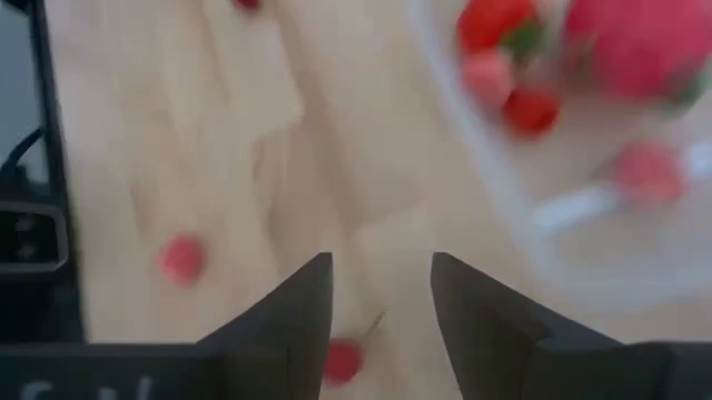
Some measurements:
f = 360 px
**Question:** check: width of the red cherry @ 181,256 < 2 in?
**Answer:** Yes.

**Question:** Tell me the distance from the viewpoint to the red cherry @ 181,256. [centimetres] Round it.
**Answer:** 22 cm.

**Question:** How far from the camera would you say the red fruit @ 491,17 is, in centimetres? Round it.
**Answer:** 16 cm.

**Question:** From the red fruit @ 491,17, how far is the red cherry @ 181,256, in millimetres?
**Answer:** 213 mm.

